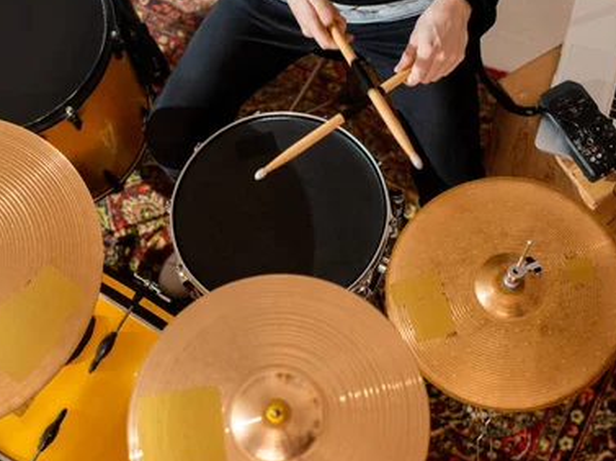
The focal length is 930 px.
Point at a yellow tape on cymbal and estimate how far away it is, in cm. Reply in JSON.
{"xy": [28, 324], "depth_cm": 132.8}
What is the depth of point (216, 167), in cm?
157.5
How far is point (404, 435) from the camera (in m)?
1.245
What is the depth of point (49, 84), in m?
1.618
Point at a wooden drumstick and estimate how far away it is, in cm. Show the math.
Pixel: (322, 131)
Endpoints: (255, 177), (409, 71)
Span in pixels = sqrt((409 - 255)^2 + (177 - 71)^2) = 187 px
Physical span: about 28.5 cm
Distance = focal length * physical span / span in pixels = 930 * 28.5 / 187 = 141.7 cm
